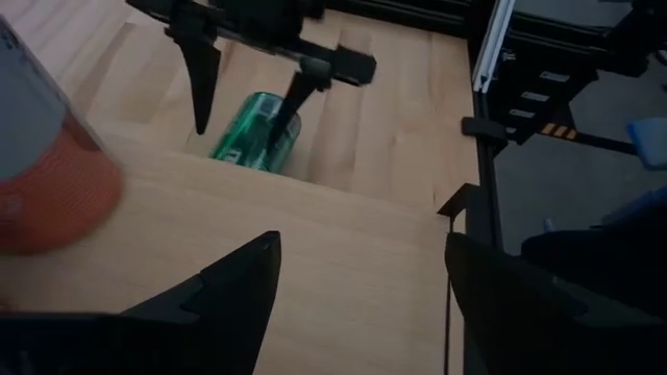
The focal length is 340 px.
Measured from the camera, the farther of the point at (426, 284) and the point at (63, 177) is the point at (426, 284).
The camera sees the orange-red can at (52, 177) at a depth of 5.0 inches.
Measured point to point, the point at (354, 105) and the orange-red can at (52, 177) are 13.2 inches apart.
